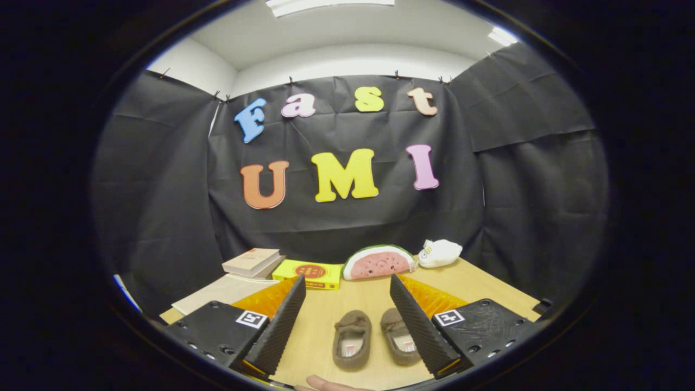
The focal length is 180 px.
Operator: The pale wooden table located at column 353, row 304 and the watermelon-slice cushion located at column 378, row 262: distance?
(A) 22.6 cm
(B) 36.6 cm
(C) 59.5 cm
Robot: (A)
Operator: The small white plush toy located at column 440, row 253 and pixel column 458, row 176: distance?
(A) 164.5 cm
(B) 101.2 cm
(C) 38.3 cm
(D) 62.2 cm
Robot: (D)
Operator: Pixel column 325, row 205 and the yellow box located at column 308, row 273: distance?
(A) 46.2 cm
(B) 89.1 cm
(C) 171.8 cm
(D) 24.0 cm
Robot: (A)
Operator: Pixel column 278, row 225 and pixel column 369, row 102: distance?
(A) 61.8 cm
(B) 107.6 cm
Robot: (B)
Operator: Pixel column 318, row 200 and pixel column 211, row 137: distance?
(A) 58.5 cm
(B) 102.3 cm
Robot: (B)
